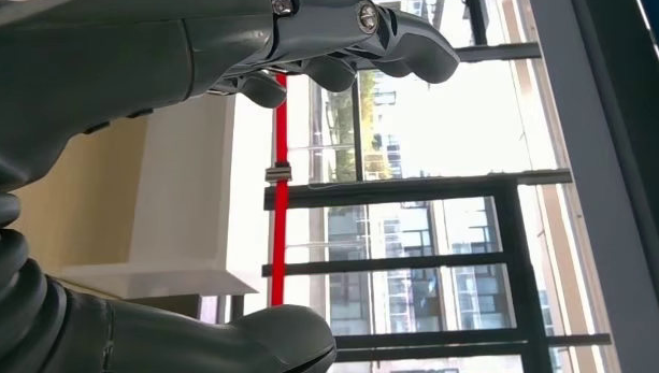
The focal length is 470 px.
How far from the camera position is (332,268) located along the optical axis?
2823mm

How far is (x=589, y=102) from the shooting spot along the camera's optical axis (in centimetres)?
270.7

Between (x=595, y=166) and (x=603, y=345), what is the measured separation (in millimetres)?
1018

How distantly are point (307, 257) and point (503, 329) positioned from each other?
47.16 inches

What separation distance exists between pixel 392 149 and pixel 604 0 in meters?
1.560

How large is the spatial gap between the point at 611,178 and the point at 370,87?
159.9cm

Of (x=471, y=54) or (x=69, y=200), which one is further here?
(x=471, y=54)

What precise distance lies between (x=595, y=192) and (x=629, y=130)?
380mm

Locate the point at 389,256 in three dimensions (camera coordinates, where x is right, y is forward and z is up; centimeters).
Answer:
(36.0, 277.7, -41.7)

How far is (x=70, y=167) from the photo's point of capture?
649mm

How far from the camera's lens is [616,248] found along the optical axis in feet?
7.851

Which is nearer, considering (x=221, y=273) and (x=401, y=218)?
(x=221, y=273)

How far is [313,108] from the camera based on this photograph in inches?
127.32

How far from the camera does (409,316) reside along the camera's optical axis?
265.6 centimetres

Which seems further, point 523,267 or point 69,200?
point 523,267

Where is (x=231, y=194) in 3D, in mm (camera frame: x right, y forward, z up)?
(-136, 648, -10)

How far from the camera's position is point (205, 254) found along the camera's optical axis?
0.630m

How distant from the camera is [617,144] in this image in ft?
8.361

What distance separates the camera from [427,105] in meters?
3.150

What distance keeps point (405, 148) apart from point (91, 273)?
260.1cm

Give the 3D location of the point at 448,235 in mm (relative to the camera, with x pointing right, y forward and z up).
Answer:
(703, 2730, -291)

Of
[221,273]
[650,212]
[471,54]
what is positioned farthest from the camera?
[471,54]

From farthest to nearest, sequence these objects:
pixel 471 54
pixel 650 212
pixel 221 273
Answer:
pixel 471 54, pixel 650 212, pixel 221 273
